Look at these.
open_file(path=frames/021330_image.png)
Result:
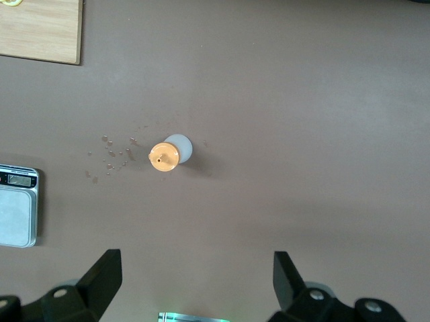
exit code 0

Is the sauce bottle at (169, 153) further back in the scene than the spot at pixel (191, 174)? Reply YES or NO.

NO

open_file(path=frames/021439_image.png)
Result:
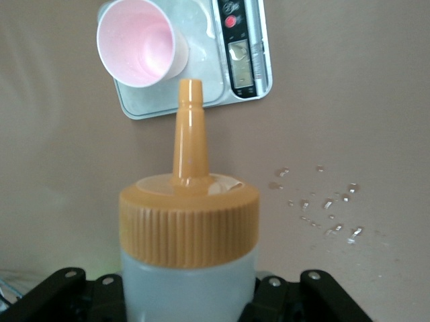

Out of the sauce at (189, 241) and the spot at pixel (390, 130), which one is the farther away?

the spot at pixel (390, 130)

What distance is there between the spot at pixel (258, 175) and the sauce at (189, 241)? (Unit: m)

approx. 0.309 meters

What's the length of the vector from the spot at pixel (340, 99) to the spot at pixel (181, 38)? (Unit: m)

approx. 0.210 meters

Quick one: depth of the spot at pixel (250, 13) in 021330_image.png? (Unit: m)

approx. 0.582 meters

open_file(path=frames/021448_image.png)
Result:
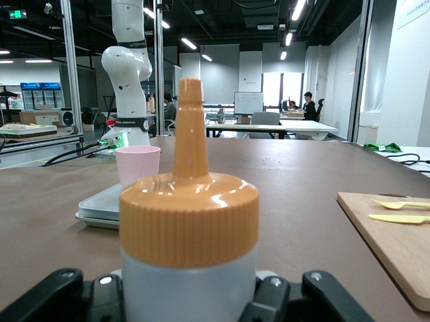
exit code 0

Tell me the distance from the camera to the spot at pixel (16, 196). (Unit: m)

approx. 0.550 meters

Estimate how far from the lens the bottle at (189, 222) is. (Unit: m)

approx. 0.084 meters

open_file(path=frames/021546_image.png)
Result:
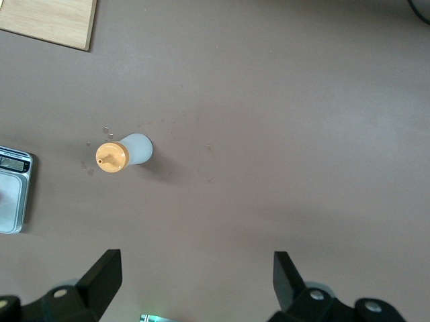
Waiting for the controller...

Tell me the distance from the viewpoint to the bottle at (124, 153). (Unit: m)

approx. 0.451 meters

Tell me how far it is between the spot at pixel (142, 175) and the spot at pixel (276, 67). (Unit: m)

approx. 0.397 meters

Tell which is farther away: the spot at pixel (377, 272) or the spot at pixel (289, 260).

the spot at pixel (377, 272)

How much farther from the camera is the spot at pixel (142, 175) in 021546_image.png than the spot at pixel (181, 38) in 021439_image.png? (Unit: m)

0.353 meters

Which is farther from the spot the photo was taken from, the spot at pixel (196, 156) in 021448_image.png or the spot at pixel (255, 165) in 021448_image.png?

the spot at pixel (255, 165) in 021448_image.png

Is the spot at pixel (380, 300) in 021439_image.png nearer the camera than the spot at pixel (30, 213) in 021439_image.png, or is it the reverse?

the spot at pixel (380, 300) in 021439_image.png

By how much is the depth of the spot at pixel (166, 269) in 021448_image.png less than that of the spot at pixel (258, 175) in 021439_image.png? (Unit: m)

0.295 meters

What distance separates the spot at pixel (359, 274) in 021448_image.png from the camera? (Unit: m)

approx. 0.312 meters

